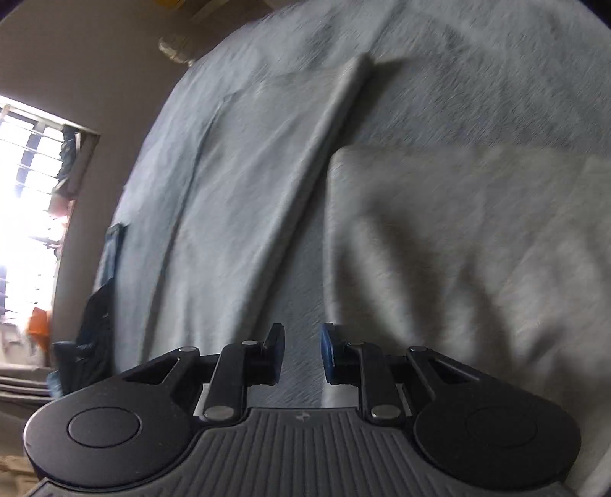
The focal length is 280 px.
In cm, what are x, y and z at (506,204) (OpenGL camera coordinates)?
(11.6, 3.3, -13.1)

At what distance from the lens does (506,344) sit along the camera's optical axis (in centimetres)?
11.3

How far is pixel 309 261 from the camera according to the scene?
21.1 cm

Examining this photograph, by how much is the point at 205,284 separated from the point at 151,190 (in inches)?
13.37

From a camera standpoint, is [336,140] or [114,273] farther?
[114,273]

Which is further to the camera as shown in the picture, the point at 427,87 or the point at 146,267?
the point at 146,267

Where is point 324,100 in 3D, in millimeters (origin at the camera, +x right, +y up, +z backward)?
(19, 153, -239)

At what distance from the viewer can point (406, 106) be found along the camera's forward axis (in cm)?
18.7

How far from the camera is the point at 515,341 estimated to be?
111 millimetres

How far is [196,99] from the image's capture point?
0.492 m

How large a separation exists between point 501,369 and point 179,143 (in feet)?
1.823

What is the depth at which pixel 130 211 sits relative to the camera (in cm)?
58.2

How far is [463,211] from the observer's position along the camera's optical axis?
0.482 ft

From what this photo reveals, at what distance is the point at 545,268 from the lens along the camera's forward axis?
4.29 inches

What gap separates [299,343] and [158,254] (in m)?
0.303

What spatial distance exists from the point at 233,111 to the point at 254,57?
13.9 centimetres

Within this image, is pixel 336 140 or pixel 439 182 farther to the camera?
pixel 336 140
